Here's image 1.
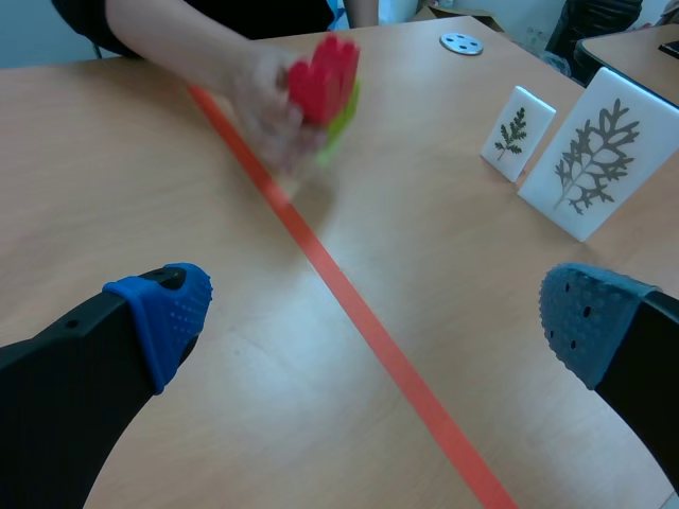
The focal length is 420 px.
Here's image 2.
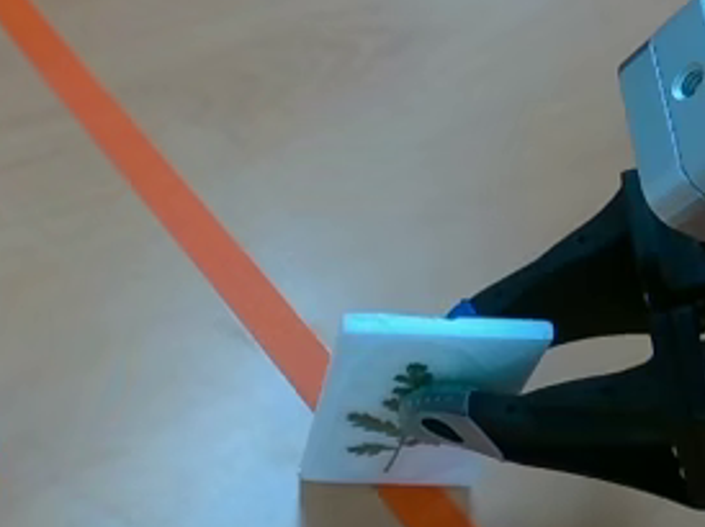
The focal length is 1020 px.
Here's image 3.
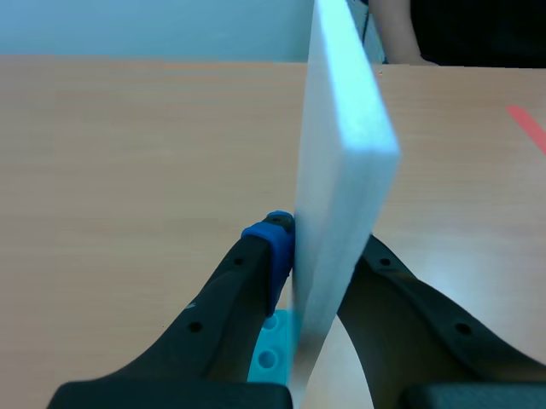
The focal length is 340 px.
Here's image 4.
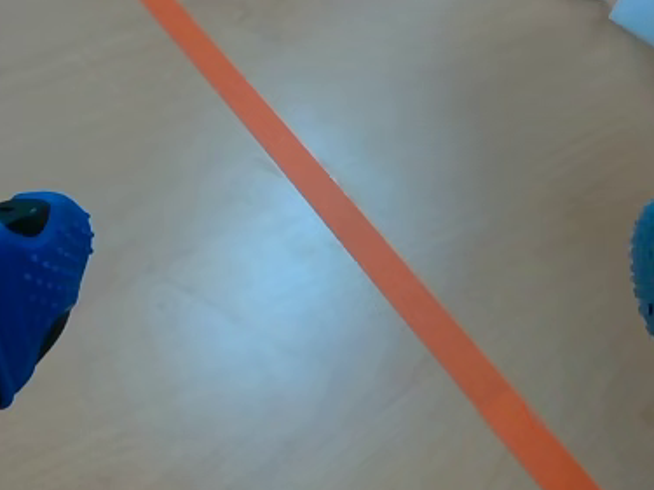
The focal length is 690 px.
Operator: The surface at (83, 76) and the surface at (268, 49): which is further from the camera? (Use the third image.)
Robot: surface at (268, 49)
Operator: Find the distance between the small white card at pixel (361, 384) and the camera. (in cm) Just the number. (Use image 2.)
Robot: 27.9
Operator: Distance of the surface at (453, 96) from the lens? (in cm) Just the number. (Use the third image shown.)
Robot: 35.4
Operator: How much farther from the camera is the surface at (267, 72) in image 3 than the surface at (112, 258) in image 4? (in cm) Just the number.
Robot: 5.8
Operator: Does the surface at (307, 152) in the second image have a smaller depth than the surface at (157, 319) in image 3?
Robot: no
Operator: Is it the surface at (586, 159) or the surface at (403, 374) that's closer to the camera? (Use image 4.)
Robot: surface at (403, 374)
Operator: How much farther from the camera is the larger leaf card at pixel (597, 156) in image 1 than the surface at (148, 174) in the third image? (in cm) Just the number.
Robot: 11.9
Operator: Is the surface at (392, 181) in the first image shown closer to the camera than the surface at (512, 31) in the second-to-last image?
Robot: yes
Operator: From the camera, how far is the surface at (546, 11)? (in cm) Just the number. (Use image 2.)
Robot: 50.4
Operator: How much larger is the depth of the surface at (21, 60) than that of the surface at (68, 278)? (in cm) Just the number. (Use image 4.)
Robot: 28.0
